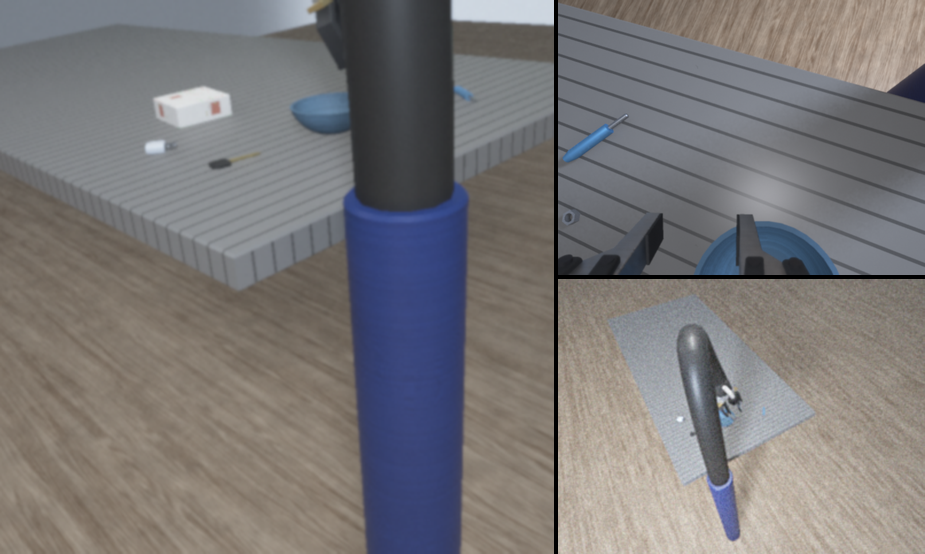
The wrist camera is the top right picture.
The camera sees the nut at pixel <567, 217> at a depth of 6.6 in.
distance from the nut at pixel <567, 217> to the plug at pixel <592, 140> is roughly 2.4 in
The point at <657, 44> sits 7.6 in from the camera.
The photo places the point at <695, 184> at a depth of 6.5 in.
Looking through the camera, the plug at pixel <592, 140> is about 6.7 in away.
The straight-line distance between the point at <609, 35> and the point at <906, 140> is 10.3 in.
